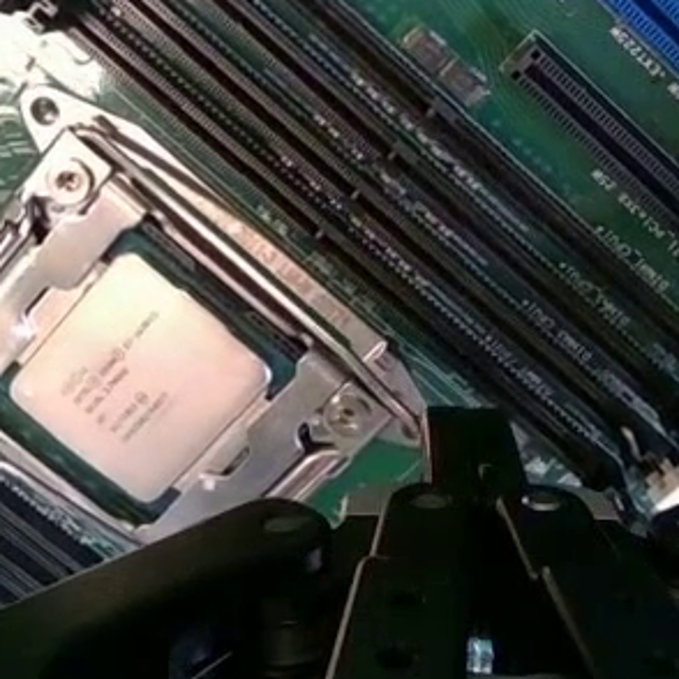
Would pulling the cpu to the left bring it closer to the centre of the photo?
no
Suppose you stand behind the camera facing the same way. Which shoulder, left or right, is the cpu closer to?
left
